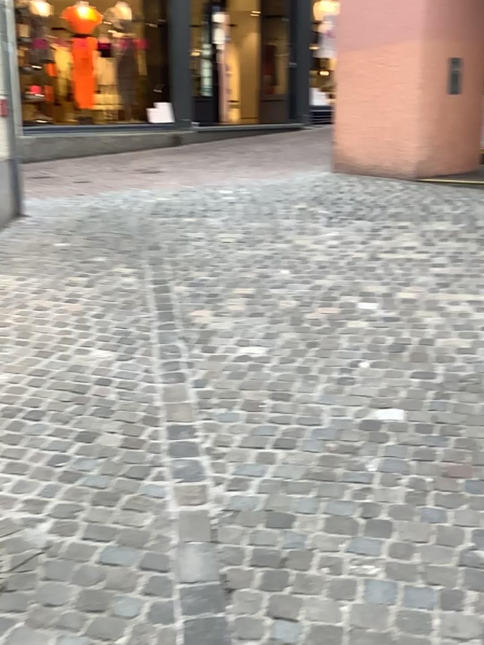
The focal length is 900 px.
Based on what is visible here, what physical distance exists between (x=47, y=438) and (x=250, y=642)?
52.3 inches

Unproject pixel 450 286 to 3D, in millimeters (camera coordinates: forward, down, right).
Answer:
(4884, -192, 1114)

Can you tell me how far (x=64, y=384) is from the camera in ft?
12.2

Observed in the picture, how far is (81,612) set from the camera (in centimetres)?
230

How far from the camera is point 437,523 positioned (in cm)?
268

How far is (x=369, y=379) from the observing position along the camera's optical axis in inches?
148

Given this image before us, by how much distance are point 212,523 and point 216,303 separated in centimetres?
219

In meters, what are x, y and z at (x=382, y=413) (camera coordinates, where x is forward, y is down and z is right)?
(3.43, 0.35, 0.53)

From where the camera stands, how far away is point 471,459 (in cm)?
305

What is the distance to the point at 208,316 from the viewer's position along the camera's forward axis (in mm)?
4598

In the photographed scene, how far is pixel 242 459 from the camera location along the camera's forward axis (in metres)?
3.12

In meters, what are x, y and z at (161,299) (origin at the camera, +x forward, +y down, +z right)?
(4.88, -0.13, -0.44)

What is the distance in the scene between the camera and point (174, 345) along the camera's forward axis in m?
4.20

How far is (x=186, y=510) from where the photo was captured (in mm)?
2794
